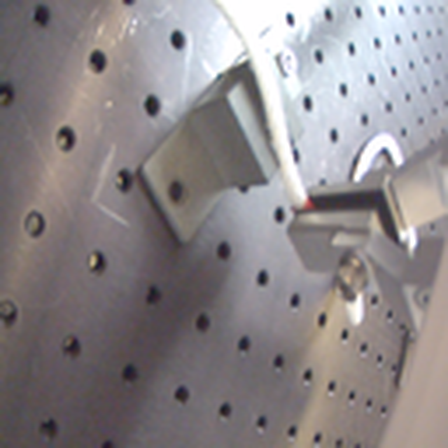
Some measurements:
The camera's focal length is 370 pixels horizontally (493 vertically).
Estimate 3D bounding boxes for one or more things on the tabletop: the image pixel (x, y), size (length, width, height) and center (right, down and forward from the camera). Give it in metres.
gray metal bracket: [222, 145]; [0.053, 0.030, 0.029]; [-0.001, -0.021, 0.140] m

